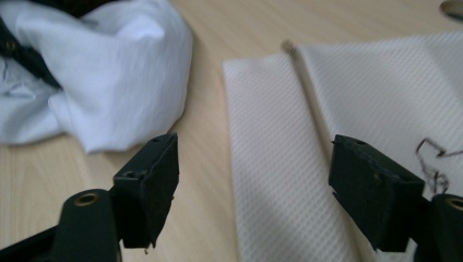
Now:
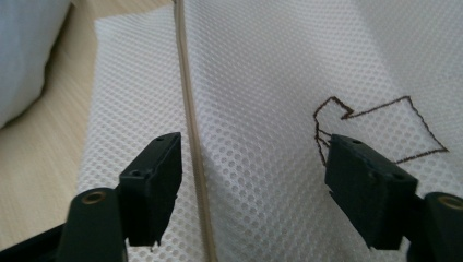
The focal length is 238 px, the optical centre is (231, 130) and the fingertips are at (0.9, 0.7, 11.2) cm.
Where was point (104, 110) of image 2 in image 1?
[239, 133]
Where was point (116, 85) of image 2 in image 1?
[245, 115]
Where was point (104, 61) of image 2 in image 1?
[233, 96]
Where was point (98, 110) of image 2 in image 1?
[235, 133]
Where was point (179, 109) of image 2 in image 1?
[303, 137]
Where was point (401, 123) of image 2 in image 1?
out of view
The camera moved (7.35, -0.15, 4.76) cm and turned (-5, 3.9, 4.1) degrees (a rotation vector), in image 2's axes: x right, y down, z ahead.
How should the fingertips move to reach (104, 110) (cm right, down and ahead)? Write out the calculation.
In image 1: (239, 133)
Lens distortion: small
Corrected for the turn = (239, 133) rotated by (5, -3.9, -4.1) degrees = (222, 112)
Shift in x = 222 - 104 = 118 px
Pixels from centre = 222 - 231 = -9 px
Depth = (focal length * move right - pixels from centre * move ahead) / shift = (238 * 7.35 - (-9) * 4.76) / 118 = (1749.3 - (-42.84)) / 118 = 1792.14 / 118 = 15.2 cm
Right of the camera = (x - centre x) * depth / focal length = (104 - 231) * 15.2 / 238 = -8.1 cm
Down from the camera = (y - centre y) * depth / focal length = (110 - 130) * 15.2 / 238 = -1.3 cm
Offset = (right, down, depth) - fingertips = (-8.1, -1.3, 15.2) - (0.9, 0.7, 11.2) = (-9.0, -2.0, 4.0) cm
Would the fingertips close on that exact spot? no
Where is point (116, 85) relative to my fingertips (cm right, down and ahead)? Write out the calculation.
In image 1: (245, 115)
Lens distortion: small
Corrected for the turn = (245, 115) rotated by (5, -3.9, -4.1) degrees = (227, 94)
Shift in x = 227 - 116 = 111 px
Pixels from centre = 227 - 231 = -4 px
Depth = (focal length * move right - pixels from centre * move ahead) / shift = (238 * 7.35 - (-4) * 4.76) / 111 = (1749.3 - (-19.04)) / 111 = 1768.34 / 111 = 15.9 cm
Right of the camera = (x - centre x) * depth / focal length = (116 - 231) * 15.9 / 238 = -7.7 cm
Down from the camera = (y - centre y) * depth / focal length = (85 - 130) * 15.9 / 238 = -3.0 cm
Offset = (right, down, depth) - fingertips = (-7.7, -3.0, 15.9) - (0.9, 0.7, 11.2) = (-8.6, -3.7, 4.7) cm
Would the fingertips close on that exact spot? no
